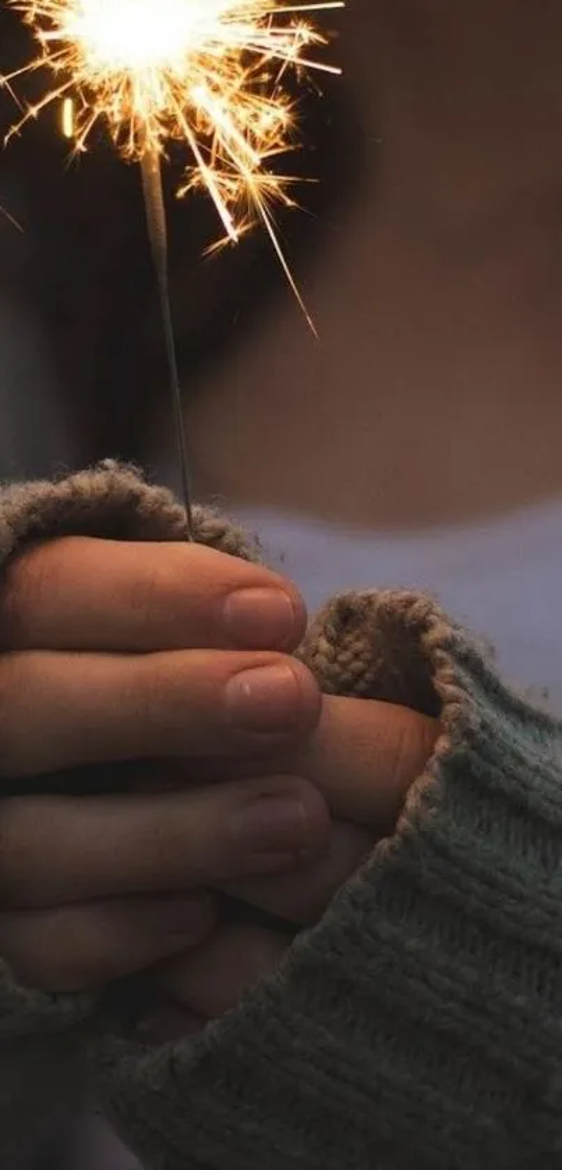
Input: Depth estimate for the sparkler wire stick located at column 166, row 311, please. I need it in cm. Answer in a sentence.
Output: Seen from the camera, the sparkler wire stick located at column 166, row 311 lies at a depth of 29.0 centimeters.
